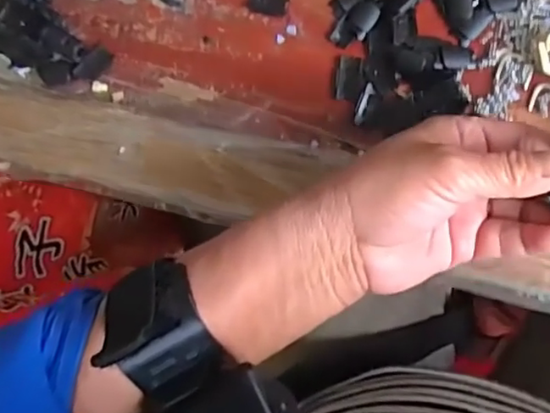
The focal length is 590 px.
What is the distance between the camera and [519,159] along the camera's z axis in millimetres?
223

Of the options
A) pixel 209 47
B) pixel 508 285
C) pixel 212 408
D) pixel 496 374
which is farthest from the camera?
pixel 496 374

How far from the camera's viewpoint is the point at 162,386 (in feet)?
0.80

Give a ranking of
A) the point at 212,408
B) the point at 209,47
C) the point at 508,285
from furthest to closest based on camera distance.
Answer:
1. the point at 209,47
2. the point at 508,285
3. the point at 212,408

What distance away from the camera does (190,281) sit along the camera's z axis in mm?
243

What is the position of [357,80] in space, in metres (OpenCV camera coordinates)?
(0.046, -0.070, 0.317)

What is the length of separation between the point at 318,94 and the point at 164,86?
9.0 cm

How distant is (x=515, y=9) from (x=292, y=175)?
0.15 meters

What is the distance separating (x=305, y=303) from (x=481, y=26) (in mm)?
181

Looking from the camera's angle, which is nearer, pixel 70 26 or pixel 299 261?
pixel 299 261

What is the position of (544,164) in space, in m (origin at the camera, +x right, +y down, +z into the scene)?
(0.105, -0.016, 0.220)

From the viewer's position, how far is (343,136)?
32.1 centimetres

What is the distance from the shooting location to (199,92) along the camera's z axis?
1.125ft

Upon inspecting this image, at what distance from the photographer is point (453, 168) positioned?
0.22 metres

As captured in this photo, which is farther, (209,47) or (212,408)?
(209,47)

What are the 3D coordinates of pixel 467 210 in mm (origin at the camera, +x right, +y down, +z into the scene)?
(86, 2, 259)

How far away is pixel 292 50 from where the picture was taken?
1.091 ft

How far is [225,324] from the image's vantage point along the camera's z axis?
0.24 metres

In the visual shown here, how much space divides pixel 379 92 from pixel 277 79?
0.194ft

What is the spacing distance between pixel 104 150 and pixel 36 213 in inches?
19.33

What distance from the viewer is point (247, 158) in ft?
1.04

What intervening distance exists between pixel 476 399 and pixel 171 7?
28.6 centimetres

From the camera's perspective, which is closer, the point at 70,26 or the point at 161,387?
the point at 161,387
